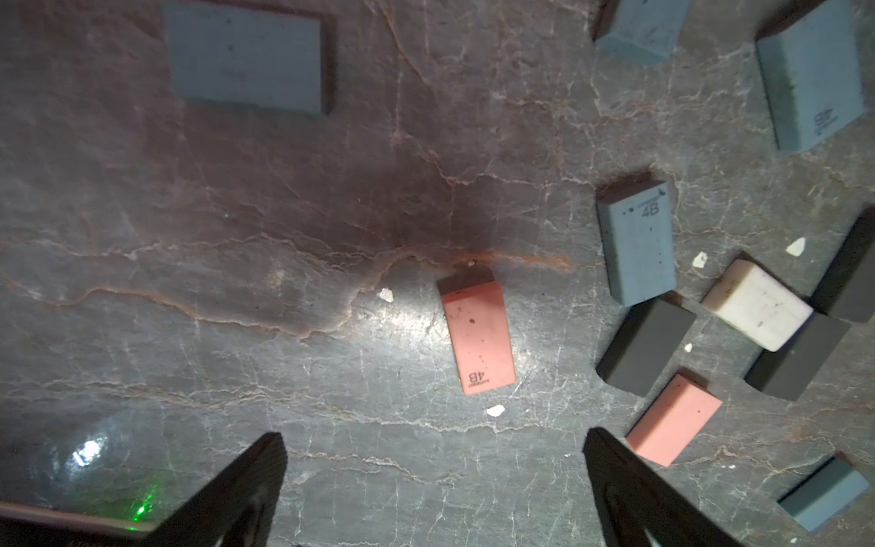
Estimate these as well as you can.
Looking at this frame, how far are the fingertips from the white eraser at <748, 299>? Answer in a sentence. From the fingertips, the distance to the white eraser at <748, 299> comes to 0.153 m.
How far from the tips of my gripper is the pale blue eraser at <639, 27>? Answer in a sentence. The gap between the jaw tips and the pale blue eraser at <639, 27> is about 0.143 m.
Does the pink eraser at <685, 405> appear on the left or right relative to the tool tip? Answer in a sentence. The lateral correction needed for the pink eraser at <685, 405> is to the right.
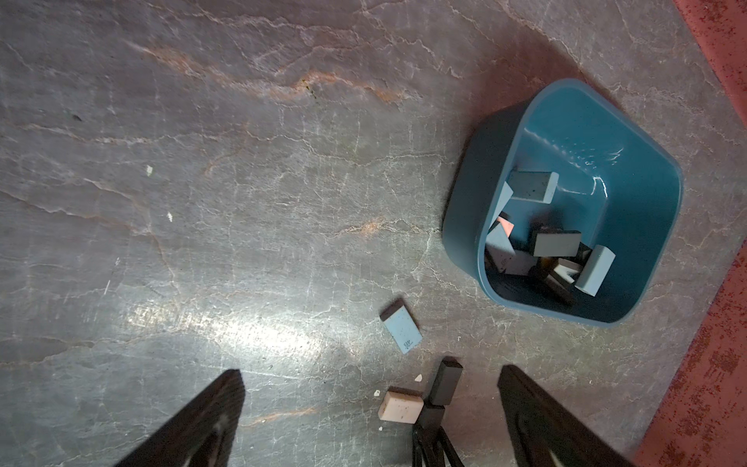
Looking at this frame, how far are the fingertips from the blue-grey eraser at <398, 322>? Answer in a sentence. From the fingertips, the distance to the blue-grey eraser at <398, 322> comes to 0.155 m.
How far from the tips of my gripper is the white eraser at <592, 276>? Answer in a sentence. The gap between the jaw tips and the white eraser at <592, 276> is about 0.274 m.
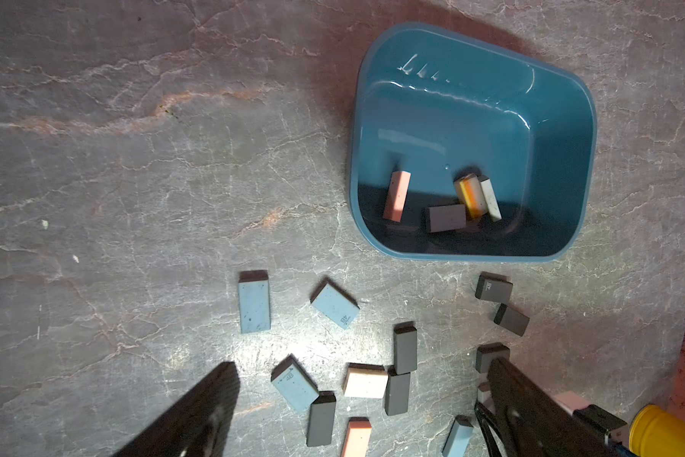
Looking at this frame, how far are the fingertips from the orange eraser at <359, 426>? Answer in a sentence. From the fingertips, the distance to the orange eraser at <359, 426> comes to 0.235 m.
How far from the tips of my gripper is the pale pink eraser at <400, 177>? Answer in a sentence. The gap between the jaw tips and the pale pink eraser at <400, 177> is about 0.173 m.
